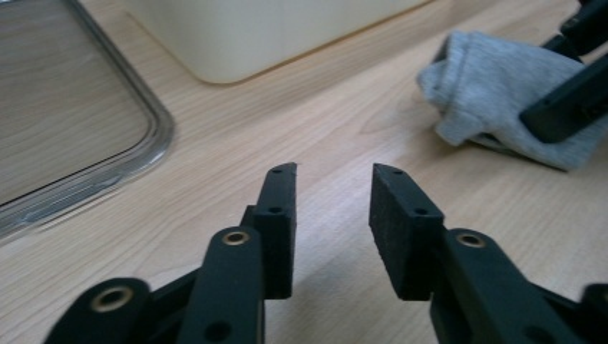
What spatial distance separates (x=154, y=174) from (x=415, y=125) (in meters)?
0.143

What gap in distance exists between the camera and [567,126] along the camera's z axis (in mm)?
139

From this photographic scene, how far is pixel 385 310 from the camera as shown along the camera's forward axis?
11.2cm

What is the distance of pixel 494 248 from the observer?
0.065 m

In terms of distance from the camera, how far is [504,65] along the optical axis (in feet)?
0.464

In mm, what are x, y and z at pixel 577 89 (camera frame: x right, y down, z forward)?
(116, -35, 131)

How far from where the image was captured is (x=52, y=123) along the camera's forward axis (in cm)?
17.9

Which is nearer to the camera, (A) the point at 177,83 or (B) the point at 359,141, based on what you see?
(B) the point at 359,141

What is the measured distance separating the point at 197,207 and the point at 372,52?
170mm

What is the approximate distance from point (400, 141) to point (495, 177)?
49 mm

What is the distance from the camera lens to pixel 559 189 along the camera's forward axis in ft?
0.480

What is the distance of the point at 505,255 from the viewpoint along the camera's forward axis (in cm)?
6.3

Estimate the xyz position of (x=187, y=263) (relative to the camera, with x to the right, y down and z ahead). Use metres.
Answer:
(-0.046, 0.037, 0.124)

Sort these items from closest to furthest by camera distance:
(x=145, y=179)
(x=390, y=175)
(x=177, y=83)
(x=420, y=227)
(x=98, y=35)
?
(x=420, y=227)
(x=390, y=175)
(x=145, y=179)
(x=177, y=83)
(x=98, y=35)

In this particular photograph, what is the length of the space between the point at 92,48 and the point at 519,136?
0.292 m

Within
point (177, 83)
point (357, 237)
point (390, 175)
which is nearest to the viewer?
point (390, 175)

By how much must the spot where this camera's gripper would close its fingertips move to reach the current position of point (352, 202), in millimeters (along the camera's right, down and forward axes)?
(12, 8, 31)

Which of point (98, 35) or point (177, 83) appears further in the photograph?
point (98, 35)

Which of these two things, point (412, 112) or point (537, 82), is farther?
point (412, 112)

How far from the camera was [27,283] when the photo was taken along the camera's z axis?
119 mm

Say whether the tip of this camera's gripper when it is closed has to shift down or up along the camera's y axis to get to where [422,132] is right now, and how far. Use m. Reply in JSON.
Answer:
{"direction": "up", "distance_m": 0.028}

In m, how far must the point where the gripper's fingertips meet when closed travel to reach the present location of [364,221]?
0.033

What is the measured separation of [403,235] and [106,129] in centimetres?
17.3

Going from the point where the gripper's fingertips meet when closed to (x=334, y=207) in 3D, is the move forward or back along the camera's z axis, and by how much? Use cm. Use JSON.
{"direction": "forward", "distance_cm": 2.9}

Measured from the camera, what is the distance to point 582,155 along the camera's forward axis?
0.147 metres

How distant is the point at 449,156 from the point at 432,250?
0.340ft

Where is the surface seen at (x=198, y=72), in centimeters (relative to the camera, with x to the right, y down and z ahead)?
(-6.7, -6.4, 19.8)
